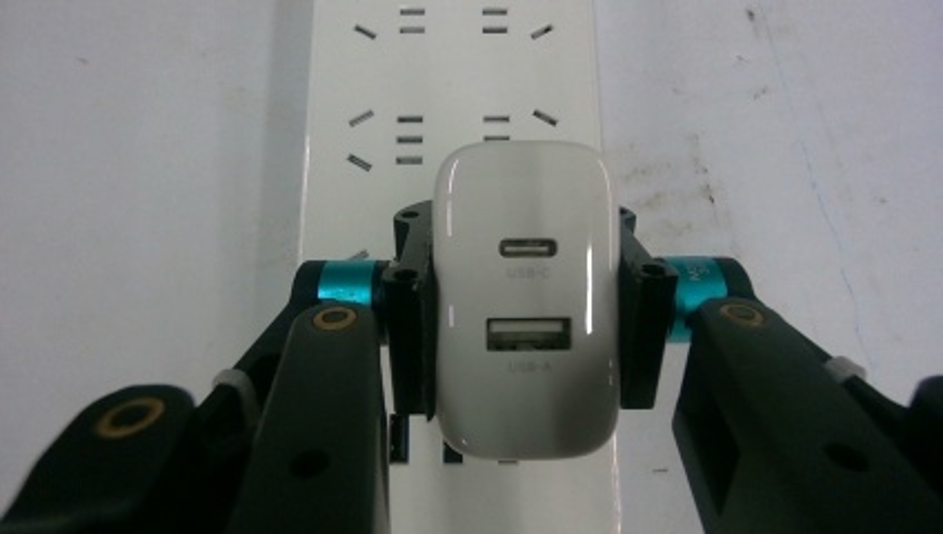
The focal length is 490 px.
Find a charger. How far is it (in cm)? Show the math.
Position in the image: (525, 228)
Edges: (524, 142), (528, 456)
Span in the image = sqrt((528 - 524)^2 + (456 - 142)^2) = 314 px
Actual span ≈ 5.9 cm
Distance = focal length * actual span / span in the image = 490 * 5.9 / 314 = 9.2 cm
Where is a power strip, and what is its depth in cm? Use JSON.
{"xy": [443, 74], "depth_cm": 14.3}
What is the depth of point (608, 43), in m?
0.179
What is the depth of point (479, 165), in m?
0.093
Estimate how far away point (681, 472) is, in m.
0.151
